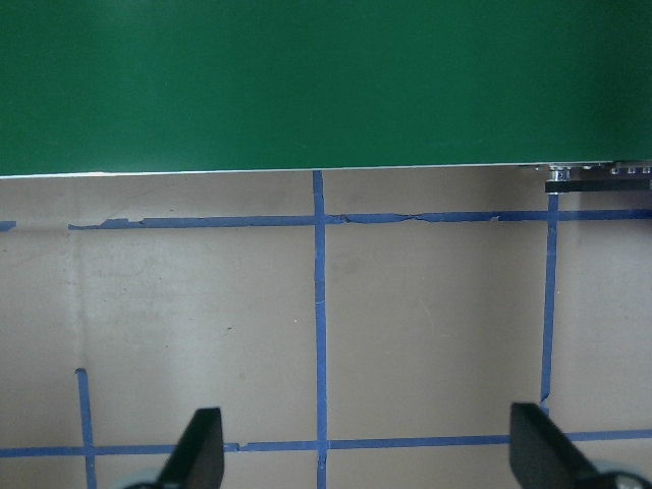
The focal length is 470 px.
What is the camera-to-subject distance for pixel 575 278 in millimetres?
494

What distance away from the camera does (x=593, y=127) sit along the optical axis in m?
0.400

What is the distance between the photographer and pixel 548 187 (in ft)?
1.448

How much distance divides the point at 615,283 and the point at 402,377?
0.801 feet

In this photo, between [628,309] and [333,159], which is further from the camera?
[628,309]

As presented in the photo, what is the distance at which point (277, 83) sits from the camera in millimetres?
387

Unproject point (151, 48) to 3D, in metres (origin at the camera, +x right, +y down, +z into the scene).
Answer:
(-0.143, -0.158, 0.381)

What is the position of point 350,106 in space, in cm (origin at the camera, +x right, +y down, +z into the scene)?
(1.9, -11.4, 39.1)

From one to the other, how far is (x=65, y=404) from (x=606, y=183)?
0.577 m

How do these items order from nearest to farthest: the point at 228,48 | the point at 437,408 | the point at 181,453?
the point at 181,453 → the point at 228,48 → the point at 437,408

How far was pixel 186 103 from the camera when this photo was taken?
0.387 m

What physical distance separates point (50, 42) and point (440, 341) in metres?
0.449

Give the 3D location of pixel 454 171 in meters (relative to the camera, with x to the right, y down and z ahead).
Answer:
(0.127, -0.073, 0.477)

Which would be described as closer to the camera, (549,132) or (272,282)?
(549,132)

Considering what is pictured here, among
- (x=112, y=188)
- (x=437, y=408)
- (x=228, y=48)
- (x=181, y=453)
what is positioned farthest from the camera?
(x=437, y=408)

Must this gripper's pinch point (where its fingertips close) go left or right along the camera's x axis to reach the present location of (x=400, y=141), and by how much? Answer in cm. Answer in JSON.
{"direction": "right", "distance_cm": 4.9}

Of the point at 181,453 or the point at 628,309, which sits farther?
the point at 628,309

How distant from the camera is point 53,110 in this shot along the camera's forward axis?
0.385 metres

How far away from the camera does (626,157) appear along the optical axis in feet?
1.320

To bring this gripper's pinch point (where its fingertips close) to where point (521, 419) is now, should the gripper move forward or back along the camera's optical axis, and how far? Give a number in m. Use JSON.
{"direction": "back", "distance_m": 0.024}

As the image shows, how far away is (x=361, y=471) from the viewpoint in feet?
1.690

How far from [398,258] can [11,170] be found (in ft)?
1.169

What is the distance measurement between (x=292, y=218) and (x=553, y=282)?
0.279 metres

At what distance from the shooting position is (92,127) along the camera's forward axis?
1.272 feet

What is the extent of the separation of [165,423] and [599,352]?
1.538ft

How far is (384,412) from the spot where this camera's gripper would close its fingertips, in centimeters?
37.1

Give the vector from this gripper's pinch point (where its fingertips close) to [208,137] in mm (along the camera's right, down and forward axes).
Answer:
(-110, -146, 230)
